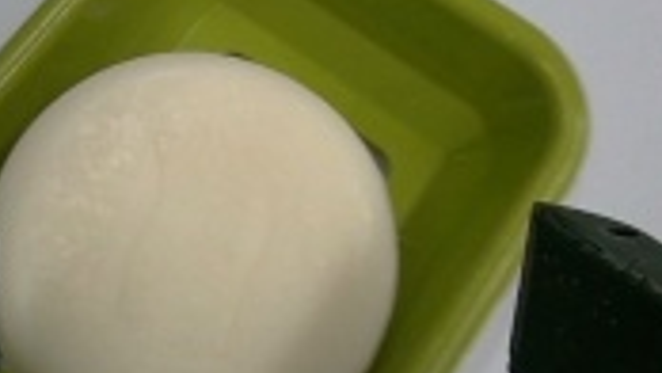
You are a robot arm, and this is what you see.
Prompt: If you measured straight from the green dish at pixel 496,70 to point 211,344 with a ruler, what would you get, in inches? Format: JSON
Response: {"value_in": 3.2}

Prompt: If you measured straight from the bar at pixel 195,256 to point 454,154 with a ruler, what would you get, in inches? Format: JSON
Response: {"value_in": 2.8}

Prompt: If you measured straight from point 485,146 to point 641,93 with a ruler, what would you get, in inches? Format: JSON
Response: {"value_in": 2.3}

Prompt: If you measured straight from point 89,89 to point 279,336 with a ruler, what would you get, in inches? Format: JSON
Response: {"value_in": 1.9}

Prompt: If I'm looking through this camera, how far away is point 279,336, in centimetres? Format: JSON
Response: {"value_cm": 11.8}

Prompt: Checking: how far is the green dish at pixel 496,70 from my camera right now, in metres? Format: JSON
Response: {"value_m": 0.164}

